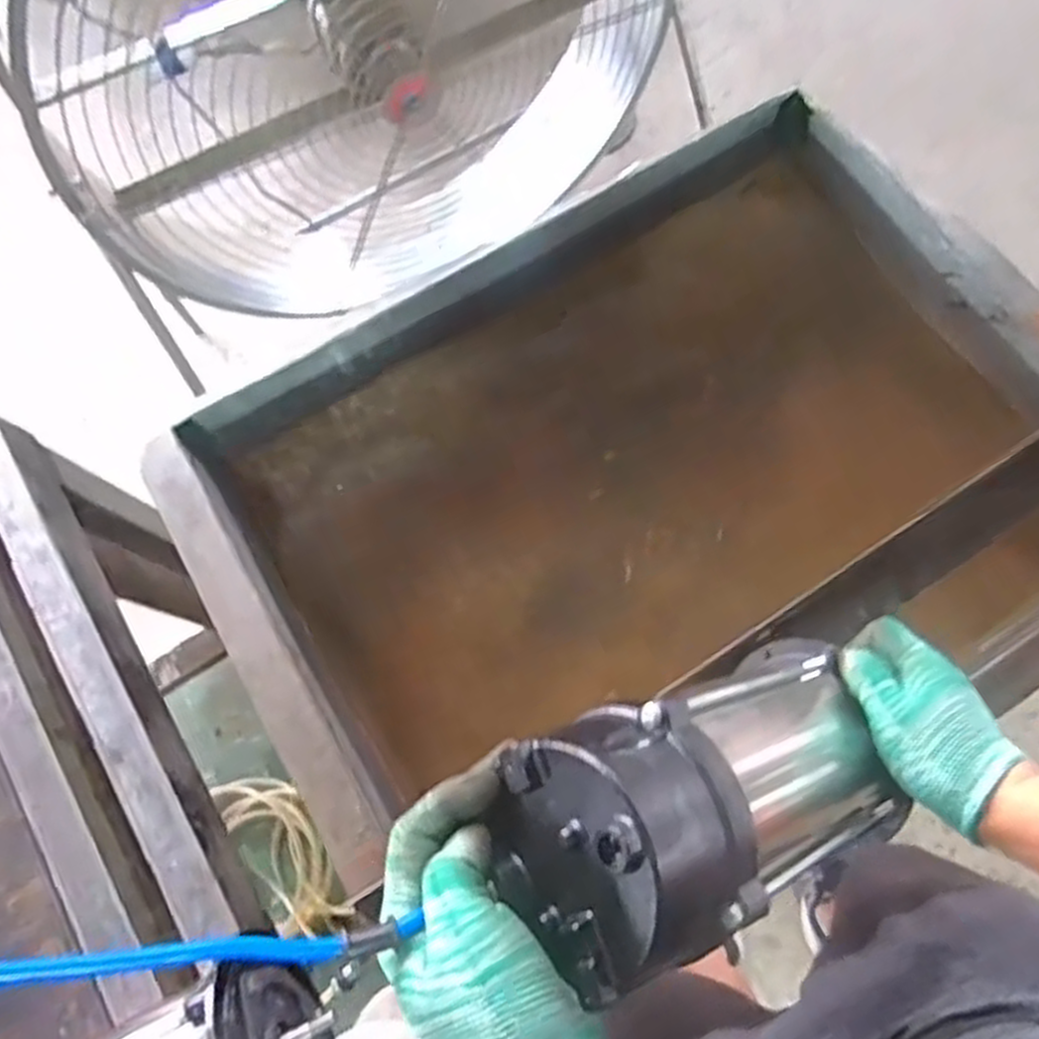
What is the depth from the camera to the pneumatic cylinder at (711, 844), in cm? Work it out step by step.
Edge pixels: (504, 903), (862, 713)
True span parallel to the image plane ≈ 22.5 cm
Apparent span = √((862 − 504)² + (903 − 713)²) = 405 px
Focal length ≈ 780 px
Distance = focal length × true span / apparent span = 780 × 22.5 / 405 = 43.3 cm
